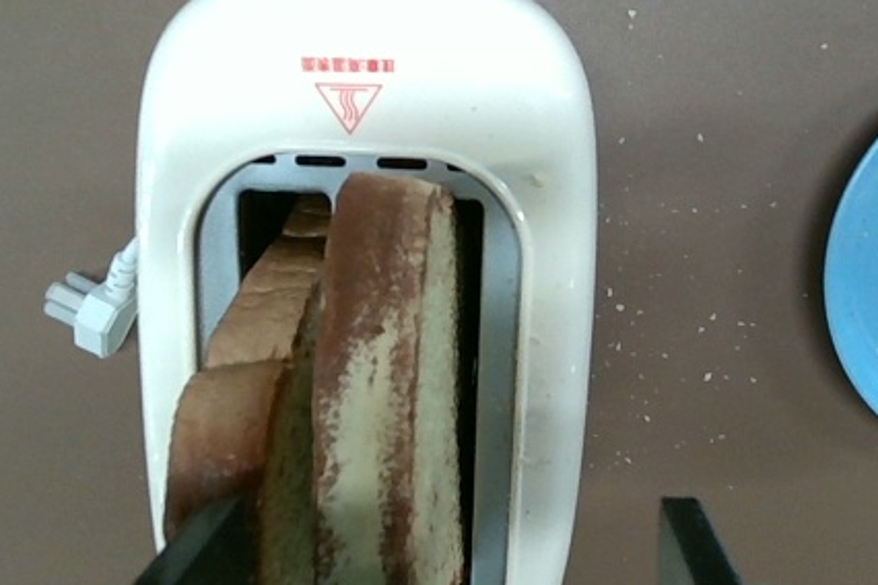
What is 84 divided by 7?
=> It's 12.
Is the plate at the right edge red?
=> No, it's blue.
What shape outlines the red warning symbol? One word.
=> Triangle
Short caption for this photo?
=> Bread in a toaster, seen from above
If we only count the gripper's forward direction, how far is the white toaster @ (x=374, y=79) from the fingertips in inches? A rough figure will do. Leave out the unit.
=> 2
In the wrist view, how should the gripper be shifted to sit in line with the white toaster @ (x=374, y=79) in inches? A rough figure will do. Leave out the unit. Use signs: + is right and up.
=> [-1, 4]
